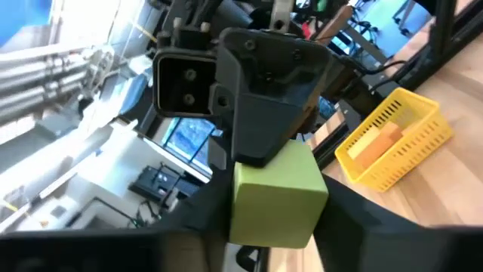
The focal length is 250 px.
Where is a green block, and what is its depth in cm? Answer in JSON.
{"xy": [281, 195], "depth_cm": 7.9}
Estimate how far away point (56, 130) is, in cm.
335.7
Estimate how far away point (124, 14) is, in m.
3.442
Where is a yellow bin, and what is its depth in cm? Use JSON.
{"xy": [406, 109], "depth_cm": 40.9}
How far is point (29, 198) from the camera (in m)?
3.475
